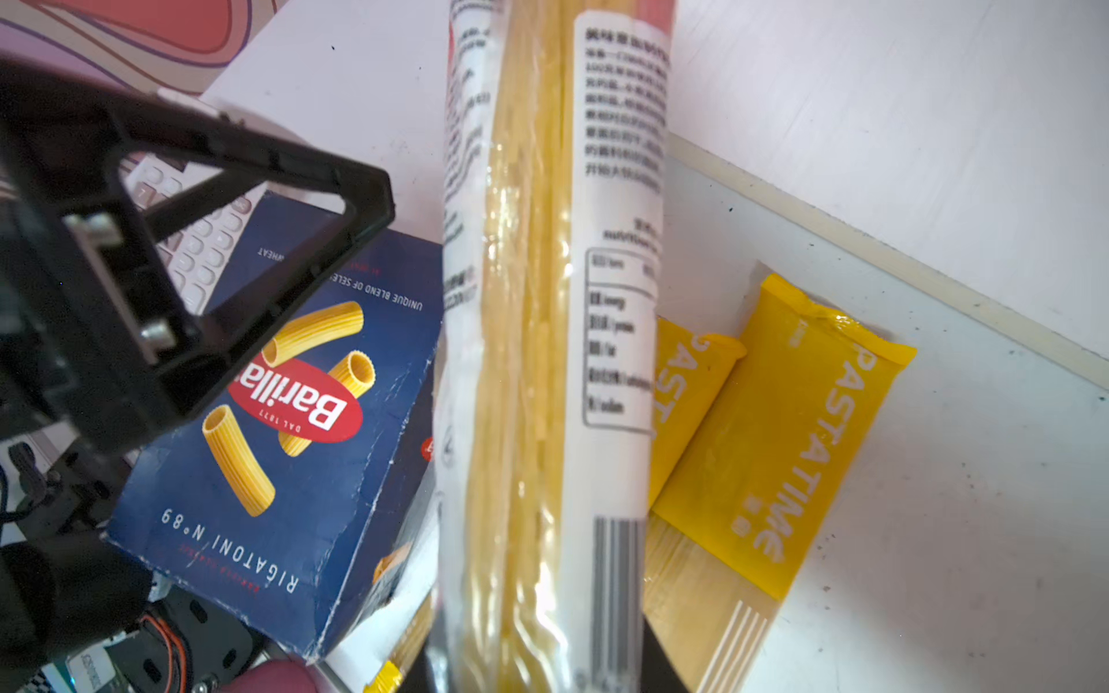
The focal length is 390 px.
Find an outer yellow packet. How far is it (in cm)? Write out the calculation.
Location: (752, 484)
Edge pixels: (712, 553), (842, 313)
Size in pixels = √((842 − 712)² + (553 − 313)²) = 273 px
Actual size ≈ 15.6 cm
Depth = focal length × actual size / size in pixels = 390 × 15.6 / 273 = 22.3 cm
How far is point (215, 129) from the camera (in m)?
0.080
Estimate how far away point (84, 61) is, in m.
0.329
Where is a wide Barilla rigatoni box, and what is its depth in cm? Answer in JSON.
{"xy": [263, 503], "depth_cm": 20.0}
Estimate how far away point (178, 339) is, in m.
0.085
